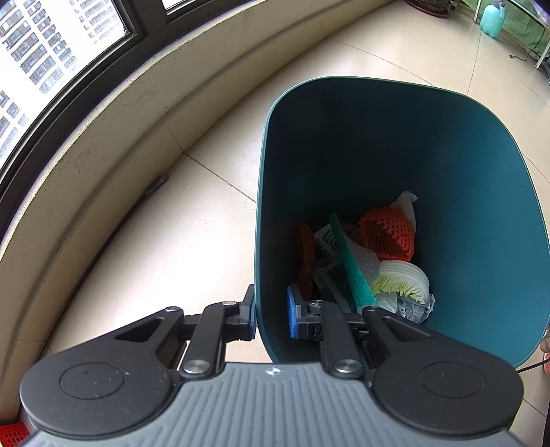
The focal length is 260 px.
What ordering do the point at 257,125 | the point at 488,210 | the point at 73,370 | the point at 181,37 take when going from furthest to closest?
1. the point at 257,125
2. the point at 181,37
3. the point at 488,210
4. the point at 73,370

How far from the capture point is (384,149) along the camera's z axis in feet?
0.817

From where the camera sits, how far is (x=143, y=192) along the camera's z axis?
0.531 meters

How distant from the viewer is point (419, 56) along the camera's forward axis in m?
0.620

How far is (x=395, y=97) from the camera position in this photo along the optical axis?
18.4 centimetres

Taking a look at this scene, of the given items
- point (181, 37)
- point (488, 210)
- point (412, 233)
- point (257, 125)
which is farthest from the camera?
point (257, 125)

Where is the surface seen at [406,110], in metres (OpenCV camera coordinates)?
(0.121, -0.109, 0.196)

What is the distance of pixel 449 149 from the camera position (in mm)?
218

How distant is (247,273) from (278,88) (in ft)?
1.536

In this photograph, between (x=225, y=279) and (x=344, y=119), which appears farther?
(x=225, y=279)

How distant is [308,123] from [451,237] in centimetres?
22.6

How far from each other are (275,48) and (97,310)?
77.5 centimetres

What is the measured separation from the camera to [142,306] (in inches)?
17.51

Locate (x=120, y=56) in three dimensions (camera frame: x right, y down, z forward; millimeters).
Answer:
(-288, -326, 342)

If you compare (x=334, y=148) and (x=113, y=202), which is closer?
(x=334, y=148)

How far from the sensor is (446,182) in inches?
9.88

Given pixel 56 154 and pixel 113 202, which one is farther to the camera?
pixel 113 202

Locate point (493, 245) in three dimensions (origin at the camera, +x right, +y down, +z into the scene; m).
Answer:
(0.223, 0.015, 0.191)

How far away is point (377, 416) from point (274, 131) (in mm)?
172

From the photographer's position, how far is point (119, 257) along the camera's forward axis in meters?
0.488

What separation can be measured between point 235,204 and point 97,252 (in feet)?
1.134

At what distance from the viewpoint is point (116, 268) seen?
0.481m

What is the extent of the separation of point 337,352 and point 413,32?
45.61 inches
